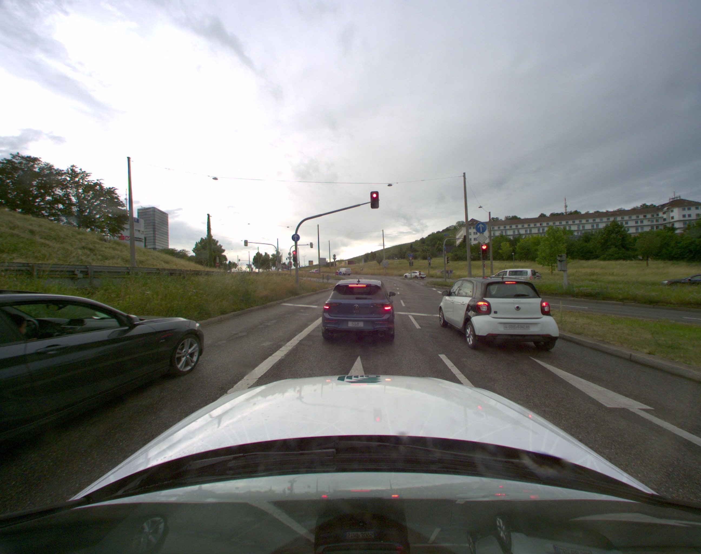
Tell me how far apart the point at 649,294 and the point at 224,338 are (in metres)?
21.2

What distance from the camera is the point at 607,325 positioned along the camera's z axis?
754 cm

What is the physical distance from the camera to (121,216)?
39639mm

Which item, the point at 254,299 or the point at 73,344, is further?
the point at 254,299

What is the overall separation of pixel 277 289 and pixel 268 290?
7.12 ft

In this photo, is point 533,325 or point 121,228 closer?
point 533,325

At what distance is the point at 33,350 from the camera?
2.26 metres

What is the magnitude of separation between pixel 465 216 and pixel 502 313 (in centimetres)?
2597

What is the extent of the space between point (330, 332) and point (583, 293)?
1880cm

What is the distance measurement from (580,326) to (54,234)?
40.2 meters

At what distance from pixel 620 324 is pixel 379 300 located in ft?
25.7

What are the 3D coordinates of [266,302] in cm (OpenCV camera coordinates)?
(-440, 133, 1299)

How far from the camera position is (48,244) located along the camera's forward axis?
22115 millimetres

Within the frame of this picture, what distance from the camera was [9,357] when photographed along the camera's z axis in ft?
6.89

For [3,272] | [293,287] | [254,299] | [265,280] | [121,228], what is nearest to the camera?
[3,272]

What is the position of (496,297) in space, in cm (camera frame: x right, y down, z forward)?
(289, 45, 536)

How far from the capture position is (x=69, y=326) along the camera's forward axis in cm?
312

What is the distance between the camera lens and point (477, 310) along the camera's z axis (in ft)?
17.8

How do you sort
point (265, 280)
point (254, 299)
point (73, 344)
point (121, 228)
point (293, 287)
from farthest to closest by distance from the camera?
1. point (121, 228)
2. point (293, 287)
3. point (265, 280)
4. point (254, 299)
5. point (73, 344)

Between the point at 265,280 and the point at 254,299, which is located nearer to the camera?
the point at 254,299

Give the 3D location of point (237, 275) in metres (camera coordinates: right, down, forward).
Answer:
(-5.84, 0.00, 13.00)

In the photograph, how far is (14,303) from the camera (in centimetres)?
237

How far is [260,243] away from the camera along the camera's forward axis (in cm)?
4293
